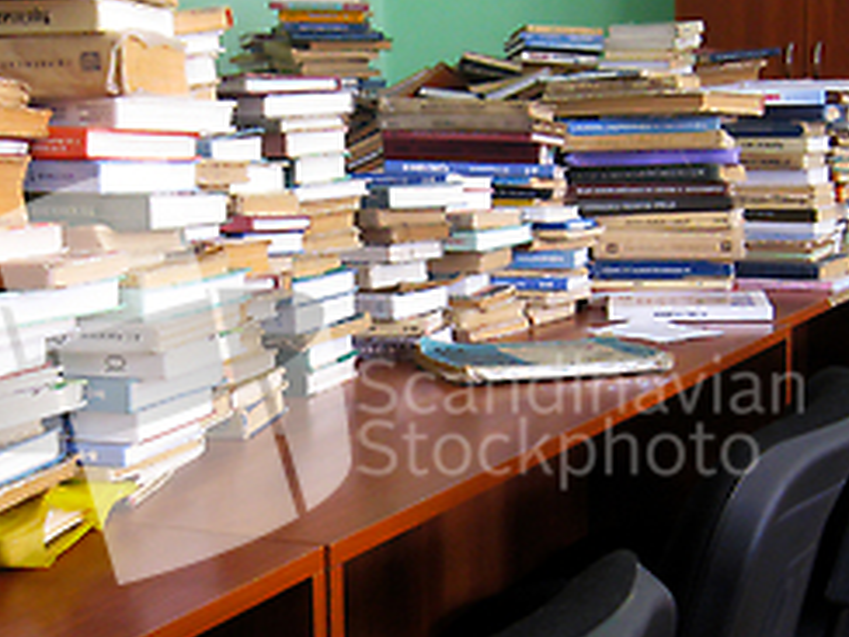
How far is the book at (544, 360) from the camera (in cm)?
210.0
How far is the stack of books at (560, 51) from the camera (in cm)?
319.7
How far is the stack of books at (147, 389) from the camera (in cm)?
146.7
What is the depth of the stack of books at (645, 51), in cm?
309.4
